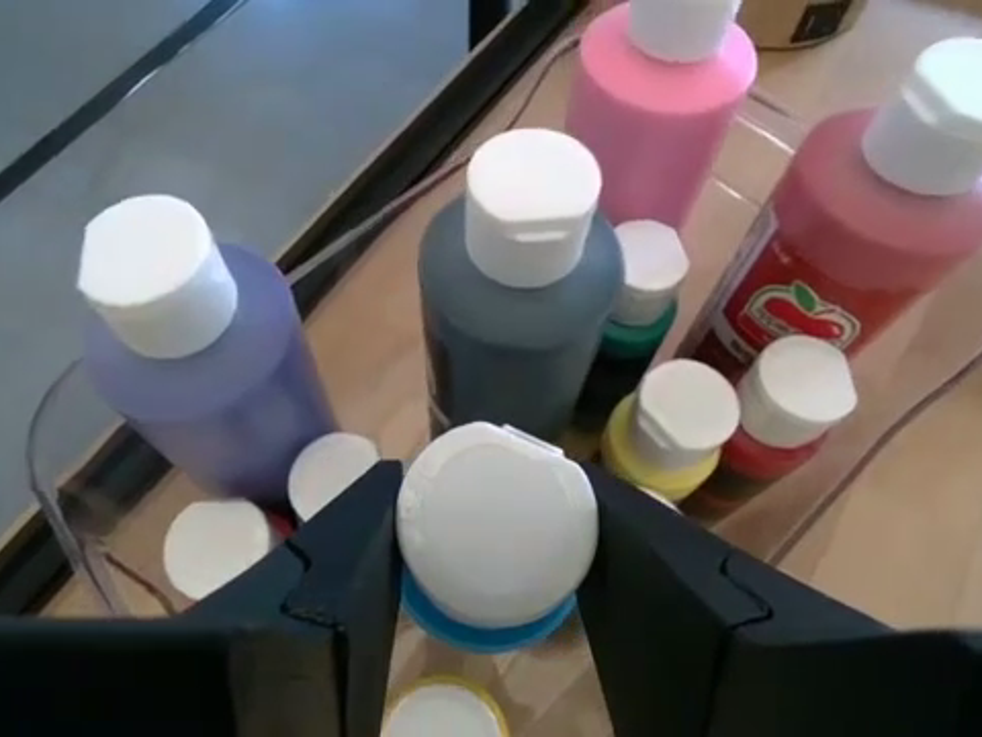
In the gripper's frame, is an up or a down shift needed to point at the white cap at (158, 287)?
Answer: Up.
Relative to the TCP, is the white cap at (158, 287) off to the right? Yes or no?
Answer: No.
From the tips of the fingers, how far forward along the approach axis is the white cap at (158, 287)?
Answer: 0.027 meters.
